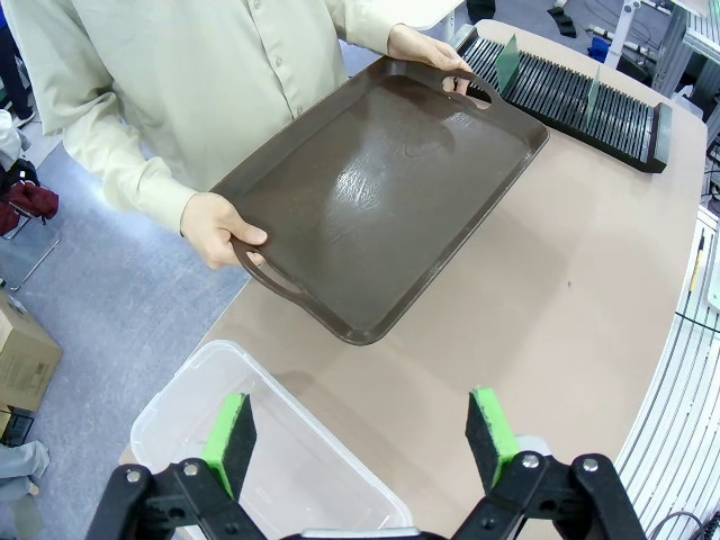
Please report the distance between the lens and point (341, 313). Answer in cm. Roughly 43.2 cm.
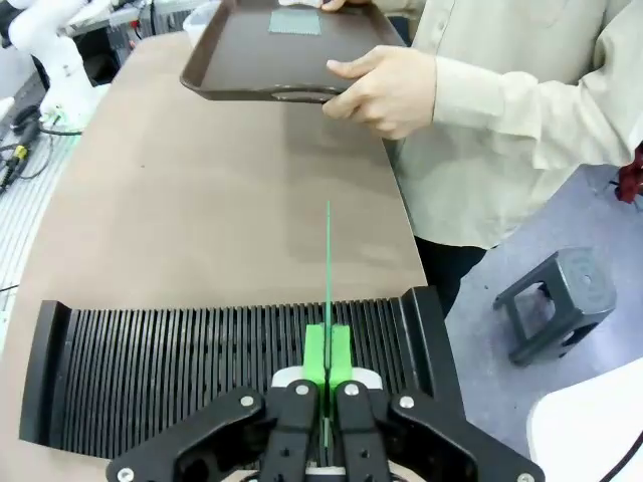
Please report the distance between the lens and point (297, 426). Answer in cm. Roughly 9.1 cm.
